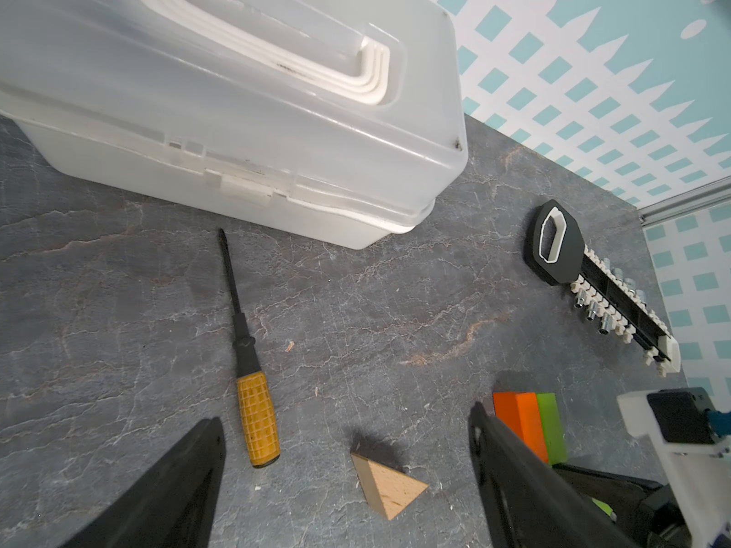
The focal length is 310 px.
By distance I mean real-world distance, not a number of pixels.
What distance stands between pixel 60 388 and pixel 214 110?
0.175 metres

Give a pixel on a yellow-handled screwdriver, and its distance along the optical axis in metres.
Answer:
(257,418), 0.200 metres

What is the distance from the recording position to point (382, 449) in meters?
0.261

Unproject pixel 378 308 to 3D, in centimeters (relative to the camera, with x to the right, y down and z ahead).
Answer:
(1.1, 3.0, 29.4)

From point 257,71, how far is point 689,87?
0.626m

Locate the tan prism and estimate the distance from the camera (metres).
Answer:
(388,483), 0.226 metres

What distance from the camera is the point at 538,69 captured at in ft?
1.429

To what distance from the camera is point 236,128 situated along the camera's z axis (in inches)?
6.00

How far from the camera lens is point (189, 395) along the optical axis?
0.656 ft

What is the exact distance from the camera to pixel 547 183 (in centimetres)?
52.5

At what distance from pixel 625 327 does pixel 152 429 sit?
569 millimetres

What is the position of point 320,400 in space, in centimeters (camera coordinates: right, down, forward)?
(-3.7, 9.4, 24.4)

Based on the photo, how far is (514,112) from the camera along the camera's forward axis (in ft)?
1.640

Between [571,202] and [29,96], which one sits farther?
[571,202]

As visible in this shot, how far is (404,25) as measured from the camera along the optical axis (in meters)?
0.198

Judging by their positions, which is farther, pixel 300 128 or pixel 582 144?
pixel 582 144

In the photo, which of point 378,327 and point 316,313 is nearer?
point 316,313

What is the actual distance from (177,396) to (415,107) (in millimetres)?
229

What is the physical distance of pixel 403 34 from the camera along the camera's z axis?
19.5 cm
